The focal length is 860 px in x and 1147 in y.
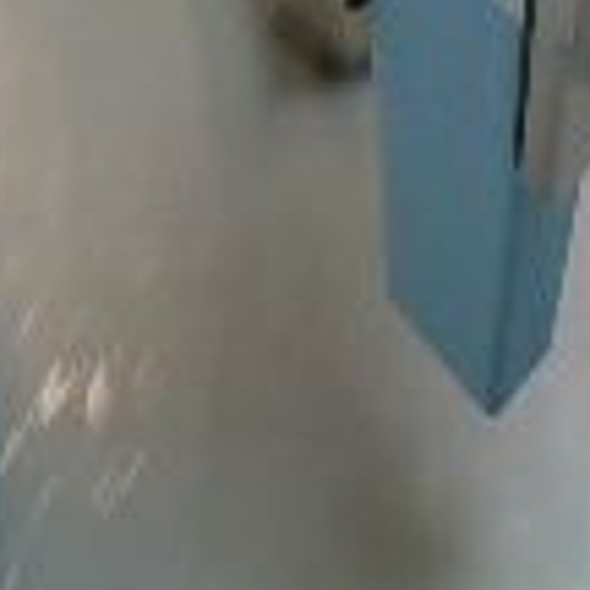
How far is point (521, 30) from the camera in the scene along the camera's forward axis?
118 mm

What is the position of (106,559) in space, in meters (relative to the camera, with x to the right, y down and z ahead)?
(-0.055, 0.059, 0.273)

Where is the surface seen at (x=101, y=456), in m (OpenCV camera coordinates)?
(-0.060, 0.038, 0.287)

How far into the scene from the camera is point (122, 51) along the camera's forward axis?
1.160 feet

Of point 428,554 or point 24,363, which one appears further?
point 24,363

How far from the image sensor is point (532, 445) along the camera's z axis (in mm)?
268

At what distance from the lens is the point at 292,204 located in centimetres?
31.5

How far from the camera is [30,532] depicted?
0.919 ft

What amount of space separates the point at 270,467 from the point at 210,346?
4.0 centimetres

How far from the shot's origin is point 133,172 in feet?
1.079

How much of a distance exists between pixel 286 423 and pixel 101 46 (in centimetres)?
15.0

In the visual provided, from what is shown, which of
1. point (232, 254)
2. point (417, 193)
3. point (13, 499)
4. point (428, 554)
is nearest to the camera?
point (417, 193)

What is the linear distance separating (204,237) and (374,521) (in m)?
0.100

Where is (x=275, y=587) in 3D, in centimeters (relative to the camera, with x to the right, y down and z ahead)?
(-0.5, 6.5, 26.3)

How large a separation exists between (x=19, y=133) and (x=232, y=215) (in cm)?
9.0

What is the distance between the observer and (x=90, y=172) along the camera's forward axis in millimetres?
331

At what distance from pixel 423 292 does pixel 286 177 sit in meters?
0.135

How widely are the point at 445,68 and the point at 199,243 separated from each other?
0.184 meters

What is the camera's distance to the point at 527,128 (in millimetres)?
126

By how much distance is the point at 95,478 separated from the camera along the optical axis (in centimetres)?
28.4

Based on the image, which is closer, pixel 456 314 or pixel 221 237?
pixel 456 314

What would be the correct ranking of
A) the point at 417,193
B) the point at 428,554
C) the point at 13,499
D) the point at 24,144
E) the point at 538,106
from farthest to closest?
the point at 24,144 > the point at 13,499 > the point at 428,554 > the point at 417,193 > the point at 538,106

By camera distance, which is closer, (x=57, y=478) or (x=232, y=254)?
(x=57, y=478)
